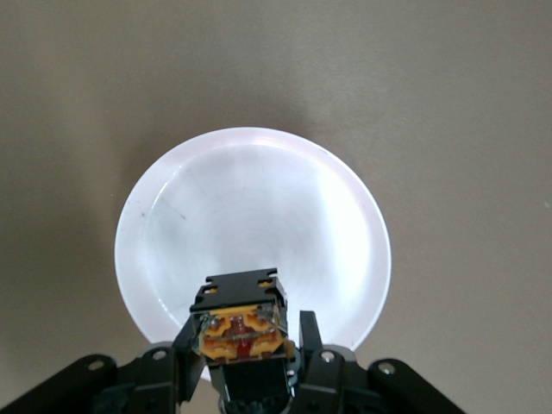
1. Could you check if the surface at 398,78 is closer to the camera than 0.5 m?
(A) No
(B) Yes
B
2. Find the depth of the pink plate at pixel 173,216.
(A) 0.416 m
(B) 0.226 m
B
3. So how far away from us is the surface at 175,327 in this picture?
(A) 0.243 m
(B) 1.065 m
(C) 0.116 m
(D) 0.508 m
A
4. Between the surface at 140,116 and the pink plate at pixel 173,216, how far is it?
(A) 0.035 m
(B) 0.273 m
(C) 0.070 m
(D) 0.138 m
C
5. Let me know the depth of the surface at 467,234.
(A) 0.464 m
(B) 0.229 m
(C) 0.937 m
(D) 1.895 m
B
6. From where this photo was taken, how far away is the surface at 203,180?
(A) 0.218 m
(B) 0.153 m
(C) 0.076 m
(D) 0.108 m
A
